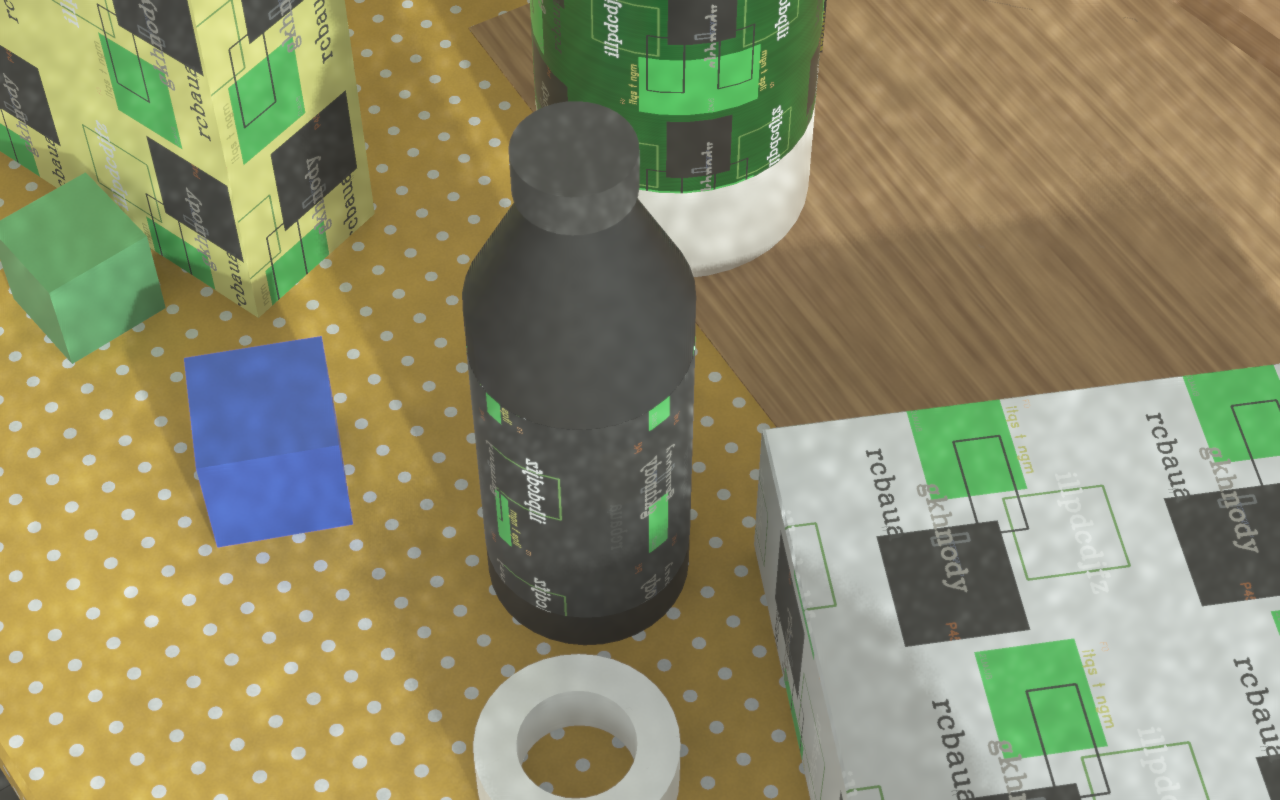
1. Find the distance between the bottle at pixel (582, 385) and the camera. Give it in inches. Digits only.
21.7
2. How far into the scene is the point at (558, 713), counting from the camera (inches)? Digits only.
24.6
3. What is the direct line distance between the bottle at pixel (582, 385) and the cube at pixel (79, 267) (inches)? Digits only.
8.2
4. Does the camera see the point at (851, 684) at a greater distance than the cube at pixel (79, 267)? (yes/no)
No.
5. What's the distance between the point at (768, 618) and the point at (558, 713) (inches)? Digits only.
2.7
6. Distance of the point at (768, 618) from the lens (inches)? Digits only.
25.7
7. How far does the point at (492, 513) lie from the point of view of this shot (inches)? Digits only.
24.4
8. For this image, determine the depth of the point at (226, 99). Give it in inches. Digits only.
25.4
